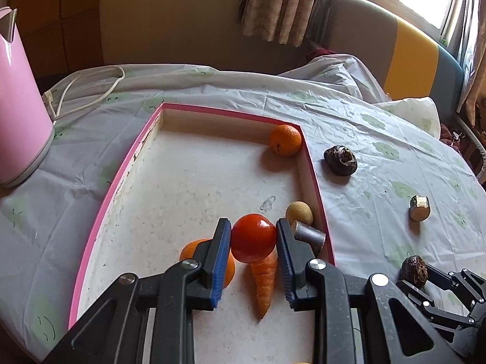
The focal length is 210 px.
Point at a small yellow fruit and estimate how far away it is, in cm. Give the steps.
Position in the image: (299, 212)
Edges: (285, 215), (312, 212)
Size in pixels = sqrt((312 - 285)**2 + (215 - 212)**2) = 27 px
Real size ~ 2.5 cm
Distance from the camera = focal length * real size / size in pixels = 210 * 2.5 / 27 = 19.4 cm
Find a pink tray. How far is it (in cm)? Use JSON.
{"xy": [119, 176], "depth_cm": 16.3}
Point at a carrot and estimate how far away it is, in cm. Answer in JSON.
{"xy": [265, 285], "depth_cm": 14.0}
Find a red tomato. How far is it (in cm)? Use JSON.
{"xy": [253, 238], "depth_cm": 11.2}
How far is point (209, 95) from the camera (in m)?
0.326
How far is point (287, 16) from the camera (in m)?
0.783
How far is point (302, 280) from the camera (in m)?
0.072
